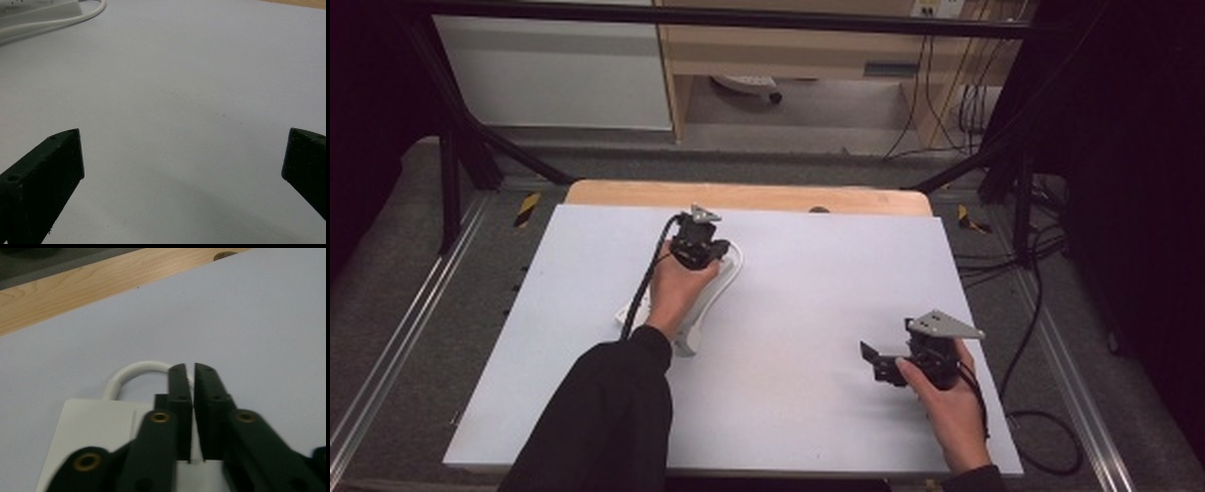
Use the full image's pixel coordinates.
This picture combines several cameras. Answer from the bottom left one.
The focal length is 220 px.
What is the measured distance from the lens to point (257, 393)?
0.539 ft

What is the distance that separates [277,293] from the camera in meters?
0.23

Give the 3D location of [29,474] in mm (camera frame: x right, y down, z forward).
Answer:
(-81, 63, 134)

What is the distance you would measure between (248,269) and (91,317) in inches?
7.10

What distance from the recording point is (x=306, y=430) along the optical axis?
14.9 cm

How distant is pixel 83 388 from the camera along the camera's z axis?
0.17 meters

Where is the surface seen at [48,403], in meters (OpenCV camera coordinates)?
(-0.082, 0.024, 0.159)

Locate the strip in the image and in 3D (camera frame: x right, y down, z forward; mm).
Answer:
(94, 426), at (-38, 32, 124)

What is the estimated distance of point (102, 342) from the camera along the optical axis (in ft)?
0.62

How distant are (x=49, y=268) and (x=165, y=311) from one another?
139.0cm

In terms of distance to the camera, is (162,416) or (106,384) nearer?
(162,416)

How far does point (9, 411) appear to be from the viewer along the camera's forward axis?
156 millimetres

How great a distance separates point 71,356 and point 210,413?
14.0 centimetres

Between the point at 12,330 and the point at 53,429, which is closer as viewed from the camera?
the point at 53,429

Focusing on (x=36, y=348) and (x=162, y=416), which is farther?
(x=36, y=348)

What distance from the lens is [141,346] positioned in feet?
0.62

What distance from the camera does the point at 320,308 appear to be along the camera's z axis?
0.21 meters

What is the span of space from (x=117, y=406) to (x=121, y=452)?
0.06 metres
